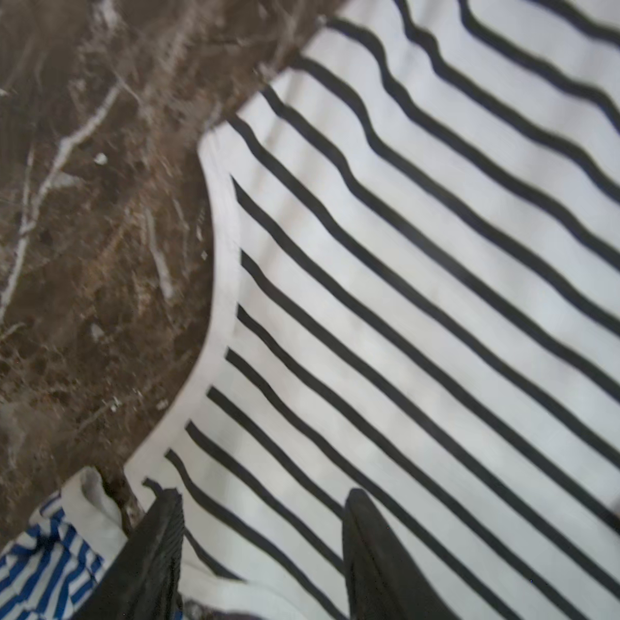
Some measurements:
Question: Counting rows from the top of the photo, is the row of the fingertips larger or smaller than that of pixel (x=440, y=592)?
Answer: Smaller.

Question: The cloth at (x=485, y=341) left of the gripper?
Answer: No.

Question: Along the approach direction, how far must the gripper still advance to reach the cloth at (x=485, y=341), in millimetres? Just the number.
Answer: 58

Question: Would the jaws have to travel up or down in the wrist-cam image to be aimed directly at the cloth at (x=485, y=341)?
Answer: up

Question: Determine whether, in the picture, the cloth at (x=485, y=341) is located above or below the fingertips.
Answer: Above.

